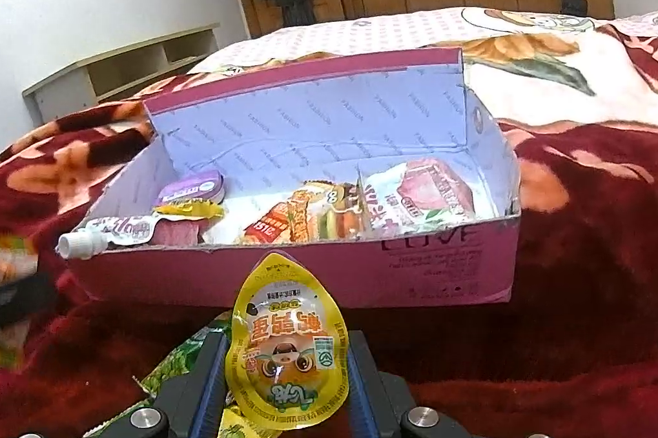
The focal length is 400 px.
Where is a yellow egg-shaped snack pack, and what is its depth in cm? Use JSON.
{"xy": [287, 353], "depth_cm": 10.7}
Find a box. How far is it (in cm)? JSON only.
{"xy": [277, 128], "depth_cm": 32.4}
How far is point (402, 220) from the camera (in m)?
0.19
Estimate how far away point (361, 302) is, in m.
0.19
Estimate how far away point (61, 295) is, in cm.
27.5
